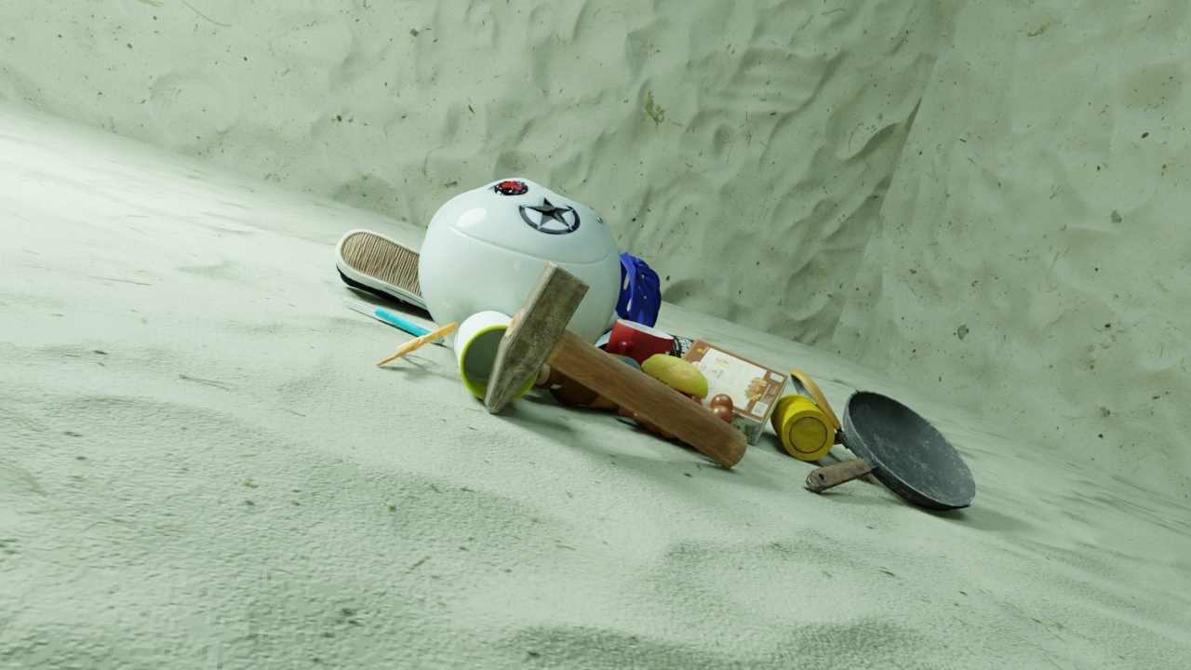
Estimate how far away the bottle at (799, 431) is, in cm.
120.7
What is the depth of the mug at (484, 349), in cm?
92.5
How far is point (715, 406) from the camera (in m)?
0.965
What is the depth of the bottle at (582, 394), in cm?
100.2
